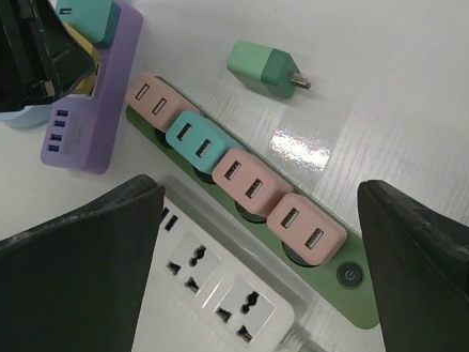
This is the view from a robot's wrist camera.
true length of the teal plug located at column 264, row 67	6 centimeters
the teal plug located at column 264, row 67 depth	31 centimeters
